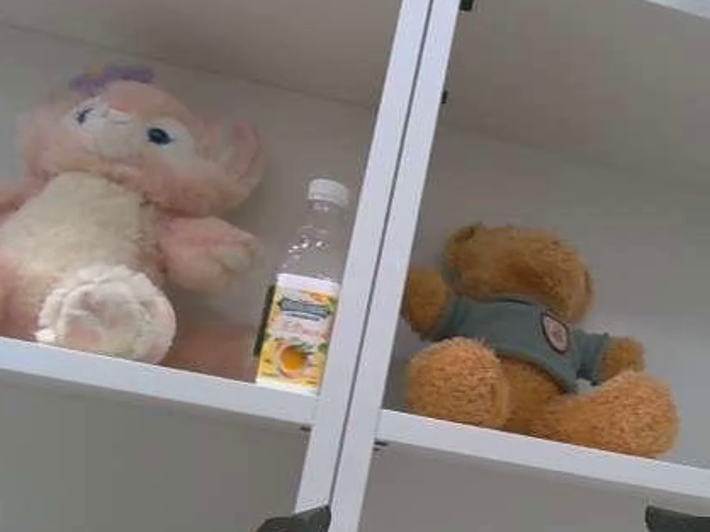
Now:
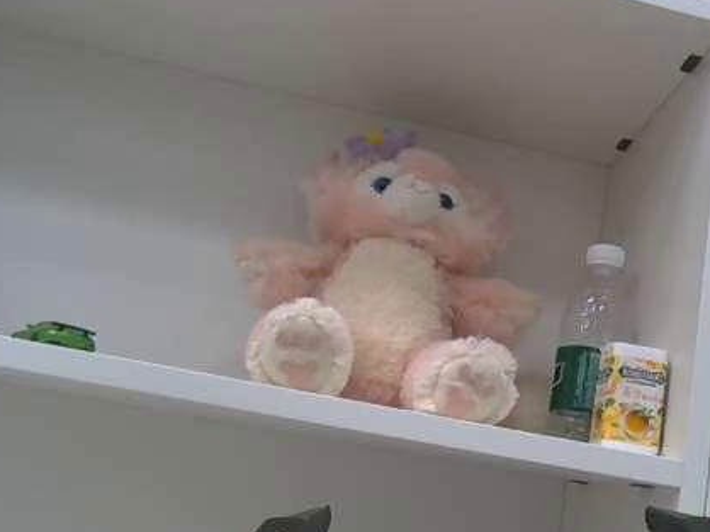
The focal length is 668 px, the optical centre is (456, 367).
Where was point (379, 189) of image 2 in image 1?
[81, 121]
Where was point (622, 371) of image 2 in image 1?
[282, 303]
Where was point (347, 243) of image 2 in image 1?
[46, 179]
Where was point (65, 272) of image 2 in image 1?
out of view
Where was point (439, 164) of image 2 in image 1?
[154, 96]
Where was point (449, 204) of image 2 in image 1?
[163, 139]
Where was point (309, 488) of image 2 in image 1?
[40, 445]
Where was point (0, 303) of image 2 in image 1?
out of view
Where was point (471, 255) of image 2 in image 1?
[189, 194]
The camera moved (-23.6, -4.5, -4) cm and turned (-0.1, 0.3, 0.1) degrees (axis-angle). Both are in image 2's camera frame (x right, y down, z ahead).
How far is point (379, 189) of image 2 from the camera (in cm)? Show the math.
Same point in image 1: (81, 121)
Lens distortion: small
Without the rotation = (81, 121) rotated by (0.1, -0.3, -0.1) degrees = (76, 120)
Parallax in x = 76 - 379 = -303 px
Pixels from centre = 76 - 456 = -380 px
Depth = (focal length * move right - pixels from centre * move ahead) / parallax = (668 * (-23.6) - (-380) * (-4)) / (-303) = (-15764.8 - 1520) / (-303) = -17284.8 / (-303) = 57.0 cm
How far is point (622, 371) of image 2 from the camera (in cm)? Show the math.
Same point in image 1: (282, 303)
Lens distortion: small
Without the rotation = (282, 303) rotated by (0.1, -0.3, -0.1) degrees = (278, 302)
Parallax in x = 278 - 622 = -344 px
Pixels from centre = 278 - 456 = -178 px
Depth = (focal length * move right - pixels from centre * move ahead) / parallax = (668 * (-23.6) - (-178) * (-4)) / (-344) = (-15764.8 - 712) / (-344) = -16476.8 / (-344) = 47.9 cm
